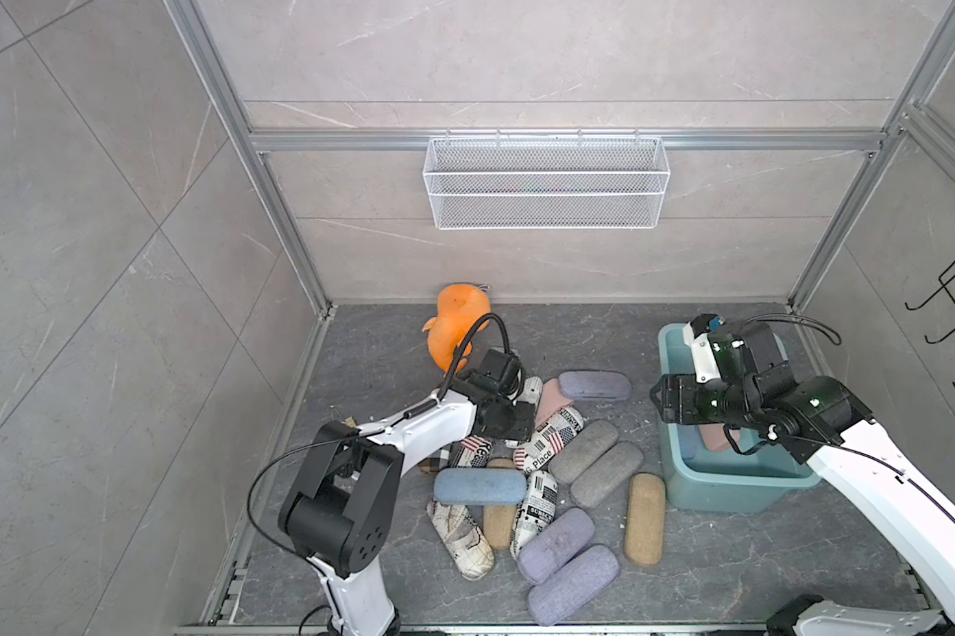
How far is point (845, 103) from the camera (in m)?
0.904
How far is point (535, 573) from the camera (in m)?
0.770
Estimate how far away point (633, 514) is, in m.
0.864
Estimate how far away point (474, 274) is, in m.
1.203
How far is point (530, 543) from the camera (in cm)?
80.5
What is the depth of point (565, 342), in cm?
115.6
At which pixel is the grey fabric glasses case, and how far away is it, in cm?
(614, 468), 91.6 cm
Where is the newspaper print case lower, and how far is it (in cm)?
(539, 508), 85.9 cm
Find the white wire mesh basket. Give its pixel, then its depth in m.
(471, 188), 0.901 m
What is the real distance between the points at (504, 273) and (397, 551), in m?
0.655
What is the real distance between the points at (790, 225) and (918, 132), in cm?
28.8
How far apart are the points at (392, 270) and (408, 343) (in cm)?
18.6
